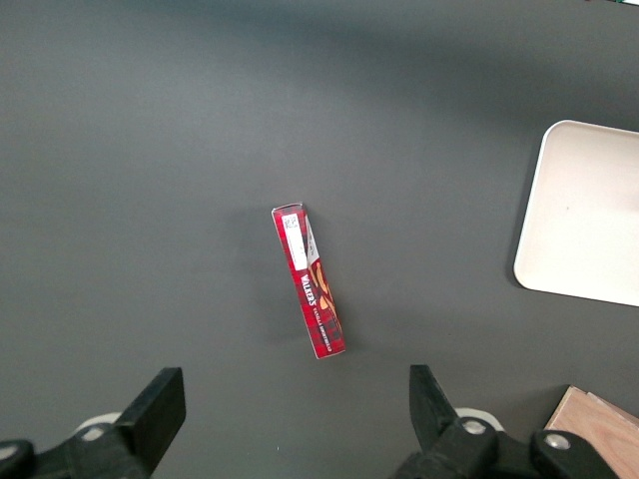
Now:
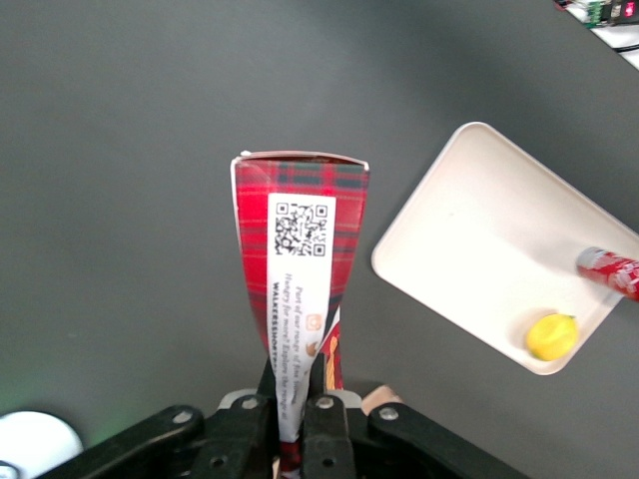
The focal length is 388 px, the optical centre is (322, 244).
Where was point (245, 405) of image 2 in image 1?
on the gripper
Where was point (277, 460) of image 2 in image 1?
moved
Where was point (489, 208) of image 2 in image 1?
[600, 188]
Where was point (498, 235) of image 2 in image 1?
[619, 208]
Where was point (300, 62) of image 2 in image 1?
[389, 139]
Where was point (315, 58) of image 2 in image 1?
[400, 130]
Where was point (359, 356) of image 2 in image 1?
[537, 367]
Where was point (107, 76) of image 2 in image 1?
[239, 217]
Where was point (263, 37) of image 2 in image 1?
[352, 133]
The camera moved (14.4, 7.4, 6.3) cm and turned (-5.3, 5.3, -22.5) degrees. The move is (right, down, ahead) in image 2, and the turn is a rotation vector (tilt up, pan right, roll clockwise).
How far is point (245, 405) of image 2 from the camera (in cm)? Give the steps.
Same point in image 1: it moves with the camera, so can't triangulate
Depth ≈ 11.6 cm
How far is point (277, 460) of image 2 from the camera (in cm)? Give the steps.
Same point in image 1: it moved, so can't triangulate
Depth ≈ 12.5 cm
